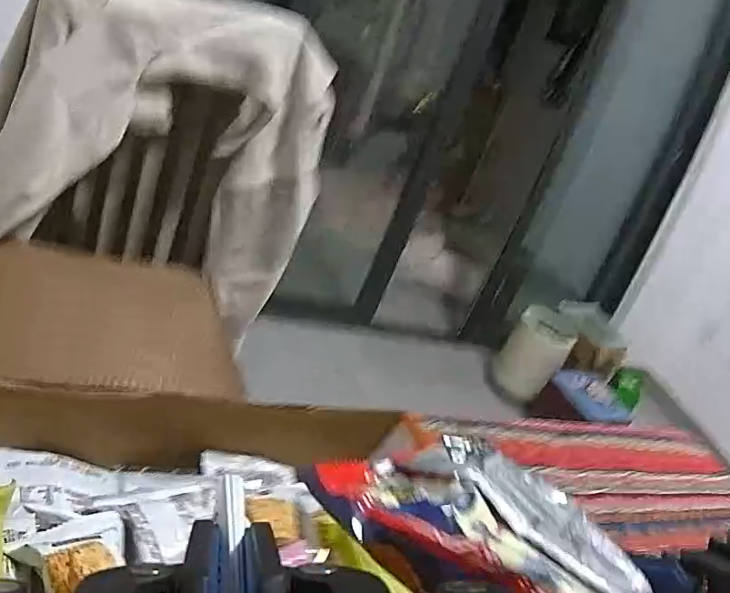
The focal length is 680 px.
Depth difference? the point at (286, 438) vs. the point at (49, 577).
169 mm
distance from camera to the point at (152, 356)?
905 mm
How much farther from the camera is the point at (669, 13) than the point at (695, 520)?
1528 mm
I want the one farther from the camera, the point at (116, 303) or the point at (691, 206).
the point at (691, 206)
